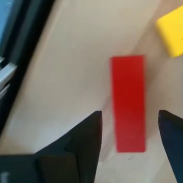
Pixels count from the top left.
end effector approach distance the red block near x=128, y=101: 0.01 meters
